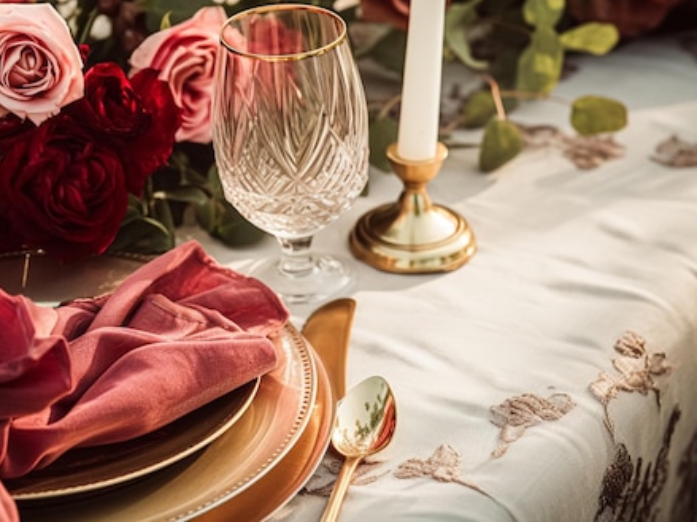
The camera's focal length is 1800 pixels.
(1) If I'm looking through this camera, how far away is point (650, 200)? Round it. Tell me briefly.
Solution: The range from the camera to point (650, 200) is 102cm.
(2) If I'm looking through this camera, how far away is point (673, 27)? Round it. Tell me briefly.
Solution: The range from the camera to point (673, 27) is 123cm.
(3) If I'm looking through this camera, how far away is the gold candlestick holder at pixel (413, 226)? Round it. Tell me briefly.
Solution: The range from the camera to the gold candlestick holder at pixel (413, 226) is 99cm.
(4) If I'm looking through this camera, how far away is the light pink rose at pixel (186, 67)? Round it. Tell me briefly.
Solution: The range from the camera to the light pink rose at pixel (186, 67) is 95cm.
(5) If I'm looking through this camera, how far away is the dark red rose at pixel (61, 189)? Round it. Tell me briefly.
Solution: The range from the camera to the dark red rose at pixel (61, 189) is 89cm.
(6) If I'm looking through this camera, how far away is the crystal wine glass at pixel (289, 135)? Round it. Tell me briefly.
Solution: The range from the camera to the crystal wine glass at pixel (289, 135) is 91cm.
